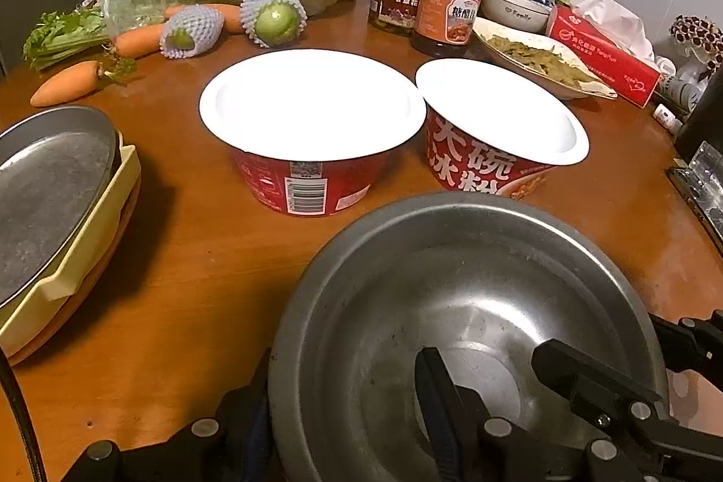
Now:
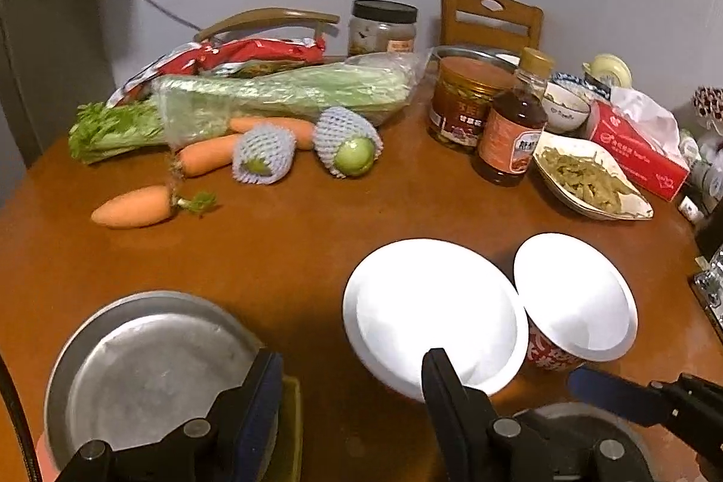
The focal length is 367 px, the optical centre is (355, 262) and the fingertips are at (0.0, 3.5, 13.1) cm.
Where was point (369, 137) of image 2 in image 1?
[290, 4]
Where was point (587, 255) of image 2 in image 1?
[520, 85]
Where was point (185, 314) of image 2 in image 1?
[73, 131]
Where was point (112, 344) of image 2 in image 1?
[7, 169]
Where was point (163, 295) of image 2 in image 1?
[56, 111]
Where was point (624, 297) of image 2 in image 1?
[570, 123]
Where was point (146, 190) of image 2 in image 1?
[77, 68]
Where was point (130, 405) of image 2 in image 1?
[5, 215]
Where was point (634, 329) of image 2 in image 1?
[584, 146]
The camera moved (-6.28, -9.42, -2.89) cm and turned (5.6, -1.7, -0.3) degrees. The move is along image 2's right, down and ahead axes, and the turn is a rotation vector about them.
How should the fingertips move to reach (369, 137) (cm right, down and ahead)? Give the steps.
In image 1: (290, 4)
Lens distortion: too large to triangulate
Depth ≈ 32.6 cm
Right of the camera ≈ 1.3 cm
Down from the camera ≈ -11.6 cm
From the fingertips = (right, down, depth) - fingertips = (1.3, -11.6, 32.6) - (0.0, 3.5, 13.1) = (1.3, -15.1, 19.5) cm
Is that point where the fingertips would close? no
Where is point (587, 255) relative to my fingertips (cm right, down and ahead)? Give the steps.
In image 1: (520, 85)
Lens distortion: too large to triangulate
Depth ≈ 24.8 cm
Right of the camera ≈ 18.4 cm
Down from the camera ≈ -0.6 cm
From the fingertips = (right, down, depth) - fingertips = (18.4, -0.6, 24.8) - (0.0, 3.5, 13.1) = (18.4, -4.1, 11.7) cm
Is that point where the fingertips would close? no
